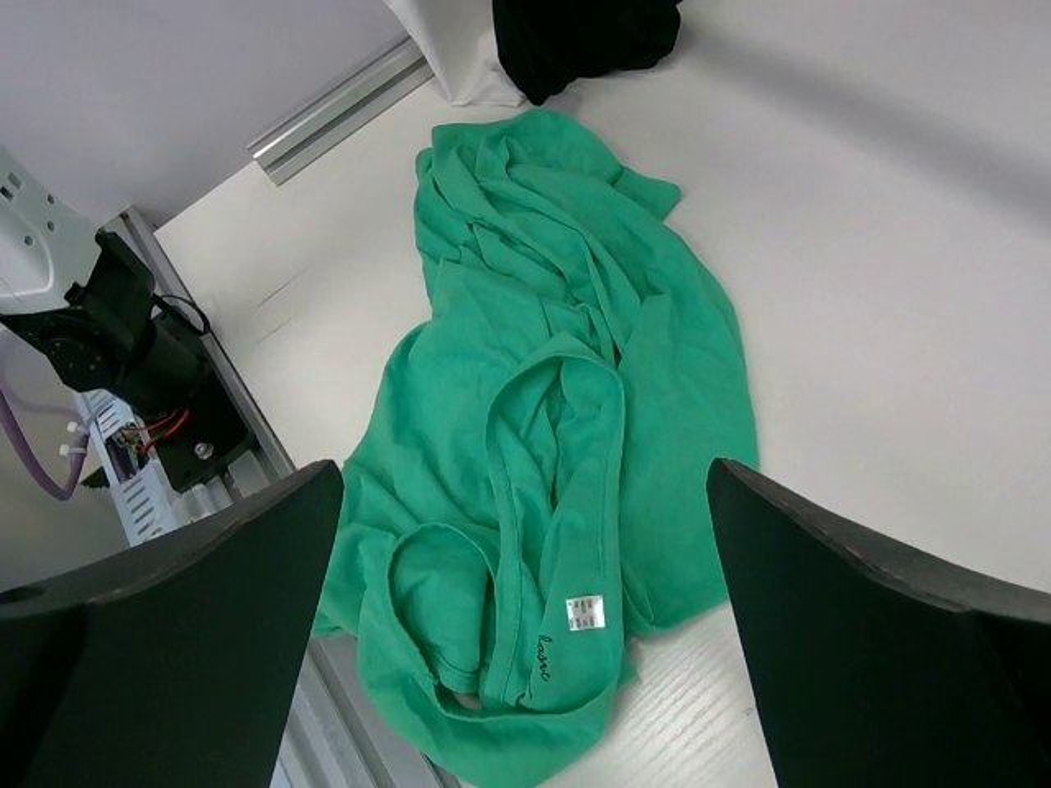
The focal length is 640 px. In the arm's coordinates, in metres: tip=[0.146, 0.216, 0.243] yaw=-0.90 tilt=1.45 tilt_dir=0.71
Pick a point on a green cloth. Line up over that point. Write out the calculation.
Green cloth: at (552, 419)
Going straight down, the gripper lands at: (640, 663)
Offset right in the image ~ -0.039 m
Offset up in the image ~ 0.141 m
Image right, in the arm's axes = (cos(yaw), sin(yaw)) = (cos(-0.90), sin(-0.90)) = (0.622, -0.783)
Image up, in the arm's axes = (-sin(yaw), cos(yaw)) = (0.783, 0.622)
Move = offset right * image right + offset up * image up = -0.039 * (0.622, -0.783) + 0.141 * (0.783, 0.622) = (0.086, 0.118) m
Target = tip + move = (0.146, 0.216) + (0.086, 0.118) = (0.232, 0.334) m
Length of the move = sqrt(0.086**2 + 0.118**2) = 0.146 m
Lined up already (within 0.02 m)? 0.146 >= 0.02, so no
